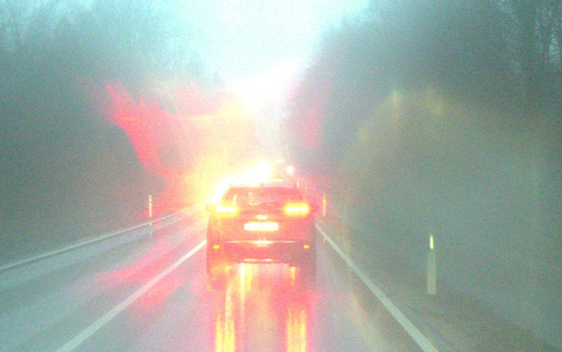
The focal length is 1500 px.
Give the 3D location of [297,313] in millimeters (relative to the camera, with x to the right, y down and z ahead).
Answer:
(258, 2066, 22709)

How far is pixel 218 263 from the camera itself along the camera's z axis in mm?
22678

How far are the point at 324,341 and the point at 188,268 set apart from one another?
2324 mm

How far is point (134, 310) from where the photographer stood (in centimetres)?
1825

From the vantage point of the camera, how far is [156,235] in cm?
2268

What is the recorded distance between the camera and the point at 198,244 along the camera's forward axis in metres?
22.7

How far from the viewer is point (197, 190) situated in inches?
899

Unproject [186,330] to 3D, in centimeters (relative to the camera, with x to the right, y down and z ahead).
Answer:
(-143, 231, 2267)

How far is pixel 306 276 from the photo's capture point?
897 inches

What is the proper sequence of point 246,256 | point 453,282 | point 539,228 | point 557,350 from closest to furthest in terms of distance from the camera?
point 557,350 < point 453,282 < point 246,256 < point 539,228

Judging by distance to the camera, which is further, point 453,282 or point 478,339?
point 453,282

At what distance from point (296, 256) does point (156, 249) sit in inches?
83.7

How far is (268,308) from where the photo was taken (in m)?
22.7

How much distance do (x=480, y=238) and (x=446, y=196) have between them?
75 cm

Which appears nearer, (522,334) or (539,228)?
(522,334)

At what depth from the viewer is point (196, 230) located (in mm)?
22764

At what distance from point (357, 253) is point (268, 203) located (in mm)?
1547

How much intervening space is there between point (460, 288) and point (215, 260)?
3.91 metres

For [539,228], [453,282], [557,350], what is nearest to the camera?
[557,350]

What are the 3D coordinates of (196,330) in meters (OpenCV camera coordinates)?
(-1.28, 2.31, 22.68)

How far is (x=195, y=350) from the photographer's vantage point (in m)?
22.6

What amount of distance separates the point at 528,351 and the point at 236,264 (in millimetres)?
8784

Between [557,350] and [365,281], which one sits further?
[365,281]
